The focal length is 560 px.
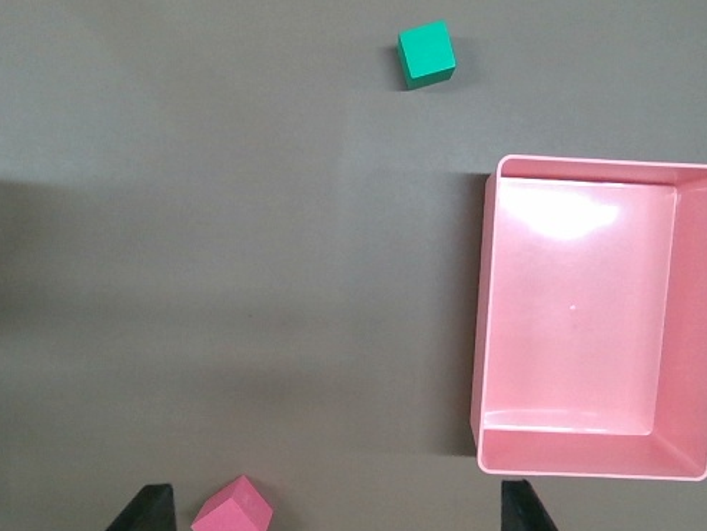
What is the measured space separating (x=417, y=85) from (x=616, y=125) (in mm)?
230

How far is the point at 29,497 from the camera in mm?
678

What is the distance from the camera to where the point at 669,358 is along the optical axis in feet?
2.04

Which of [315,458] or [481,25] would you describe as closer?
[481,25]

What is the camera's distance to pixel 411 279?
2.103 feet

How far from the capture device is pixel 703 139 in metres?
0.61

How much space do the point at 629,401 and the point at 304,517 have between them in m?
0.42

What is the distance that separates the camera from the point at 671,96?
0.61 meters

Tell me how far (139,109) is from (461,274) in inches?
16.17

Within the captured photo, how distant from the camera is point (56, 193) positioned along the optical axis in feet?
2.13

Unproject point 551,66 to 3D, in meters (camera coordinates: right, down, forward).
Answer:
(0.222, -0.222, 0.617)

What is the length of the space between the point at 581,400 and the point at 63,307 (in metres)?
0.62

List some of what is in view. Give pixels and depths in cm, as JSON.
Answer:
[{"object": "green cube", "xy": [425, 55], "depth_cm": 57.6}]

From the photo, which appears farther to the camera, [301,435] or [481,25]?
[301,435]

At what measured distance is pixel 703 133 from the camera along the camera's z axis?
0.61 meters

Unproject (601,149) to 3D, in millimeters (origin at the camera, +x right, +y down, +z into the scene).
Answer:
(282, -132, 621)

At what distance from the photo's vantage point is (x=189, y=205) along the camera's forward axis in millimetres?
645
